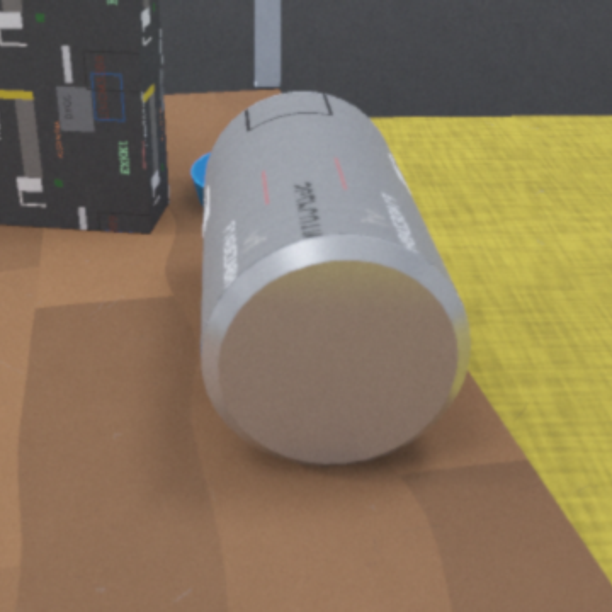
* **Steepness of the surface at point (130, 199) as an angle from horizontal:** 90°
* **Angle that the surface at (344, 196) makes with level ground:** 7°
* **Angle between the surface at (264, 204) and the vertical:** 60°
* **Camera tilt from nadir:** 61°
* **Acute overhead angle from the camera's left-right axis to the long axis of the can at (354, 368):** 85°
